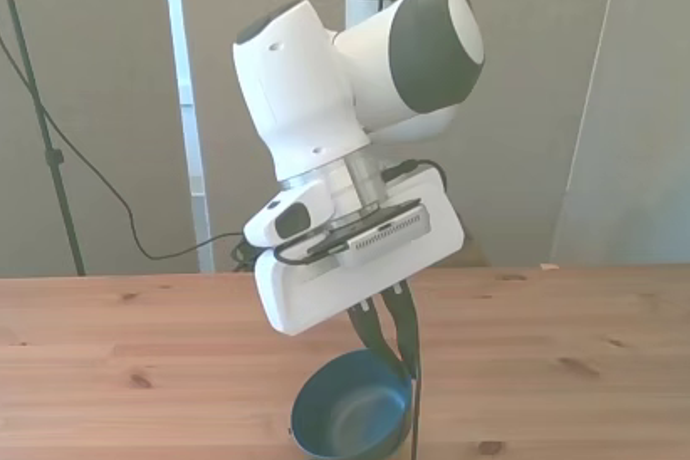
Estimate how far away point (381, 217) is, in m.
0.59
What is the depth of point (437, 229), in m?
0.61
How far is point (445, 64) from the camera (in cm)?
53.4
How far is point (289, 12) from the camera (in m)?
0.52
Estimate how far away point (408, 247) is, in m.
0.60
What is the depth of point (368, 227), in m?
0.59
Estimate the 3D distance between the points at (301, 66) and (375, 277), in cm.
19.1
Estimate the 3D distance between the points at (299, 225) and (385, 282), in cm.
10.4
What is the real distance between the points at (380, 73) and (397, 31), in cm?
3.5
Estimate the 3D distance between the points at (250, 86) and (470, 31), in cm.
18.6
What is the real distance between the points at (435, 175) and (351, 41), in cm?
14.3
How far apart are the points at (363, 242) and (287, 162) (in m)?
0.10
